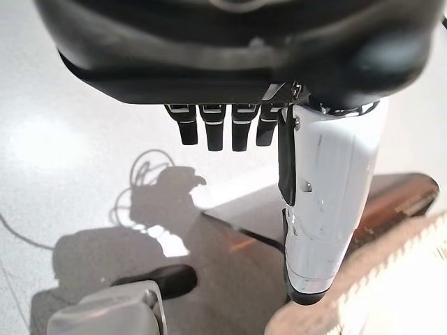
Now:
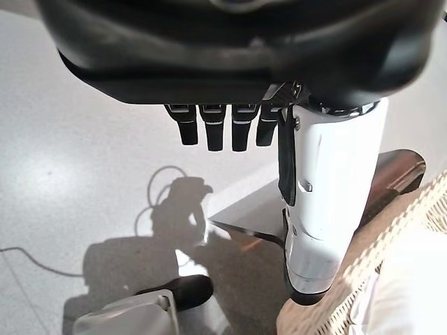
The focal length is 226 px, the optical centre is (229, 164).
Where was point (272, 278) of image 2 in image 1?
[256, 281]
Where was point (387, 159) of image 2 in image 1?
[398, 181]
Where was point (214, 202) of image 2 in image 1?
[210, 195]
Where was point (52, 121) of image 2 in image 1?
[54, 85]
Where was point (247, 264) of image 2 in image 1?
[234, 262]
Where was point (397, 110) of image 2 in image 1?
[404, 132]
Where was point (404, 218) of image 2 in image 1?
[418, 243]
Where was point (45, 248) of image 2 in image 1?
[28, 217]
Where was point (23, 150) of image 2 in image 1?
[18, 110]
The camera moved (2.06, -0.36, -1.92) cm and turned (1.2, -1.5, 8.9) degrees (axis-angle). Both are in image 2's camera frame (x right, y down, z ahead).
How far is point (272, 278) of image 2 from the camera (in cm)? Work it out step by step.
In image 1: (256, 281)
Lens distortion: small
With the camera's turn undone = (256, 281) rotated by (-1.2, 1.5, -8.9) degrees = (281, 281)
Parallax in x = 281 − 272 = 9 px, too small to triangulate
Depth ≈ 58.1 cm
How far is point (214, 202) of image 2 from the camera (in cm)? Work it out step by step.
In image 1: (210, 195)
Lens distortion: small
With the camera's turn undone = (210, 195) rotated by (-1.2, 1.5, -8.9) degrees = (221, 202)
Parallax in x = 221 − 214 = 7 px, too small to triangulate
Depth ≈ 61.5 cm
